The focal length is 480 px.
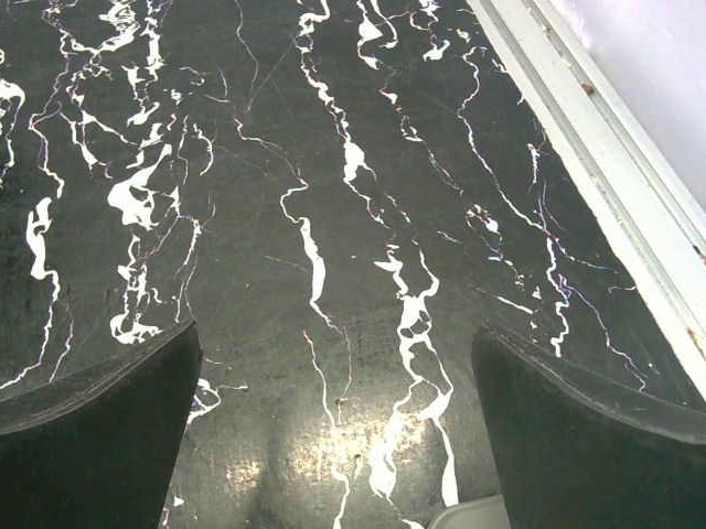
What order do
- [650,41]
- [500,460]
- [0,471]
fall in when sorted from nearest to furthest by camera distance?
[0,471] < [500,460] < [650,41]

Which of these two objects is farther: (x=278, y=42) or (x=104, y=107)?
(x=278, y=42)

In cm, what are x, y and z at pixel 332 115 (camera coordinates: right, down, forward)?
(-1.2, -9.0, 28.8)

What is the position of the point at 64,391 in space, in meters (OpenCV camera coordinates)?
(-0.054, 0.024, 0.087)

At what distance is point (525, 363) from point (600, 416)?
0.03m

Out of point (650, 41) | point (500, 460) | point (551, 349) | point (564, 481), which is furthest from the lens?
point (650, 41)

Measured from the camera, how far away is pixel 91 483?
3.23 inches

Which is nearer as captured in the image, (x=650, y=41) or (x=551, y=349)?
(x=551, y=349)

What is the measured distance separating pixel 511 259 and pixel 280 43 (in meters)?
0.21

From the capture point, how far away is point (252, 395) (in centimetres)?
21.2

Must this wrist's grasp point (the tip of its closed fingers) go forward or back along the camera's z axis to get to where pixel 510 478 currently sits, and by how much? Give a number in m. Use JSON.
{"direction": "back", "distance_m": 0.033}

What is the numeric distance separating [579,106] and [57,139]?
32.2cm

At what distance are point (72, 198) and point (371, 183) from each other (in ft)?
0.56

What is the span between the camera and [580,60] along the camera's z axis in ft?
1.05

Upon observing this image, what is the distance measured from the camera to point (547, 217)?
25.0 centimetres

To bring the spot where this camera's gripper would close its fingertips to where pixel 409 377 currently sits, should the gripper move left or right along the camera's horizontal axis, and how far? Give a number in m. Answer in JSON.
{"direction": "right", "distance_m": 0.031}

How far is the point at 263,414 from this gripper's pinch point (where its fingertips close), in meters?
0.08

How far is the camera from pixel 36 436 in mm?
67

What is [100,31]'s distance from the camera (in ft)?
1.09

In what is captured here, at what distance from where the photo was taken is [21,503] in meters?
0.06

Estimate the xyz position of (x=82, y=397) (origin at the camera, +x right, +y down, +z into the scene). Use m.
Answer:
(-0.049, 0.024, 0.084)

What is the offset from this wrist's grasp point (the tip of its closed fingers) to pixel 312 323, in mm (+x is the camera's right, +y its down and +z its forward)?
(-13, 7, 78)

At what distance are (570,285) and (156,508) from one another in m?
0.20

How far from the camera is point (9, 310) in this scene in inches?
9.22

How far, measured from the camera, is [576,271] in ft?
0.78

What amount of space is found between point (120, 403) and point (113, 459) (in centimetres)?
1.0

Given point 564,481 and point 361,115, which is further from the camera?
point 361,115
